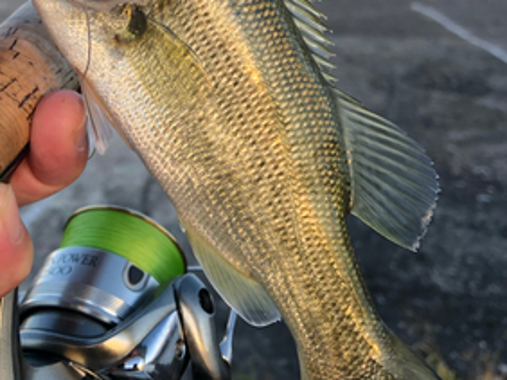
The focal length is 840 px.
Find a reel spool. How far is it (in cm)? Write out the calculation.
Pixel: (97, 276)
Edges: (22, 339), (159, 226)
Span in pixels = √((159 − 22)² + (339 − 226)²) = 178 px
Real span ≈ 4.9 cm
Distance = focal length × real span / span in pixels = 840 × 4.9 / 178 = 23.1 cm
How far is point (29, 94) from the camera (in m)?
0.210
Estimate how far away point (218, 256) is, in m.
0.216
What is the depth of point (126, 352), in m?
0.209
